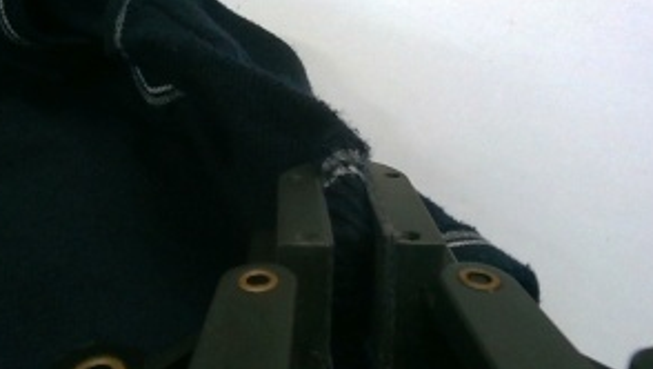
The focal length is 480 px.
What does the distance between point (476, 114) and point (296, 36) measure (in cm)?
12.1

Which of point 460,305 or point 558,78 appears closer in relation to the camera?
point 460,305

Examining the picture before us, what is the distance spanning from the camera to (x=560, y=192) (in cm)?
22.3

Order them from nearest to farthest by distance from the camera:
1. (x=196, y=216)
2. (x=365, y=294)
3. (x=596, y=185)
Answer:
(x=365, y=294), (x=196, y=216), (x=596, y=185)

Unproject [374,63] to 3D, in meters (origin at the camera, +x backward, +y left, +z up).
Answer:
(-0.283, -0.027, 0.071)

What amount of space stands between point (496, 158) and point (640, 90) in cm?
9.2

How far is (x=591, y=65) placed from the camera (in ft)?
0.89

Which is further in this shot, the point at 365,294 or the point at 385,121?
the point at 385,121

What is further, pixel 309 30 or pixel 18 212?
pixel 309 30

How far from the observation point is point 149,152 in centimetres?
20.8

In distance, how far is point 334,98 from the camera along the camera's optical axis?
265mm

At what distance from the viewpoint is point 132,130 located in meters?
0.22

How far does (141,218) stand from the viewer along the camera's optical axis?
190mm

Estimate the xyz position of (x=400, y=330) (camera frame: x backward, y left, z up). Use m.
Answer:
(-0.080, -0.012, -0.024)

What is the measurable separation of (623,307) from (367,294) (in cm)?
14.6

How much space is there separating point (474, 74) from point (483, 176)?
73 mm

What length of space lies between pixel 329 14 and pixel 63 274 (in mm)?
224

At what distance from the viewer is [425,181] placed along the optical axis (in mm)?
230

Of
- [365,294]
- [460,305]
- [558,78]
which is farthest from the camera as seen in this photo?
[558,78]

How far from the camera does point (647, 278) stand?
0.20m

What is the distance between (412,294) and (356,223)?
1.8 centimetres

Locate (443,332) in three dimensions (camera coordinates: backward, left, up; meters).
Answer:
(-0.071, -0.016, -0.021)

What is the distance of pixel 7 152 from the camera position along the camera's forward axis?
210 mm
